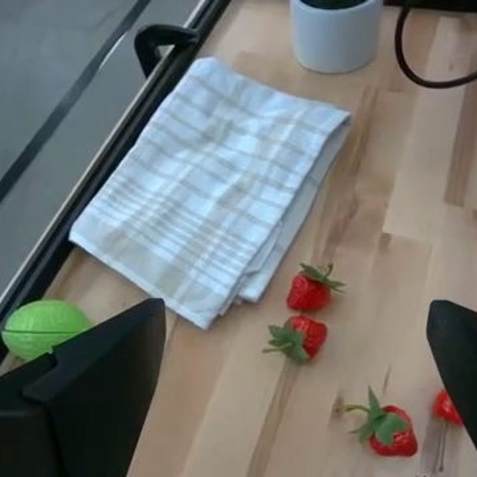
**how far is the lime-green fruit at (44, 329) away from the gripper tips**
I'd put it at 29.4 centimetres.

